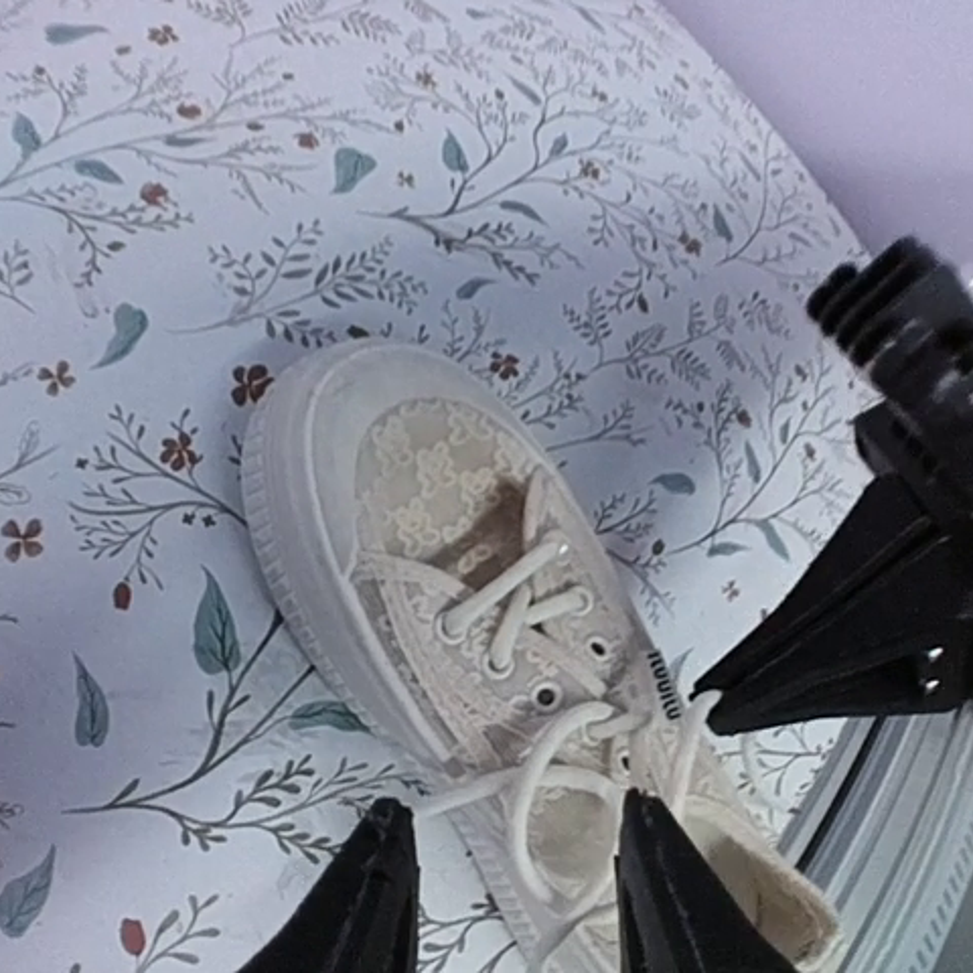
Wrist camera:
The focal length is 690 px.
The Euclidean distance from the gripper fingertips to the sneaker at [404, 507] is 0.116 m.
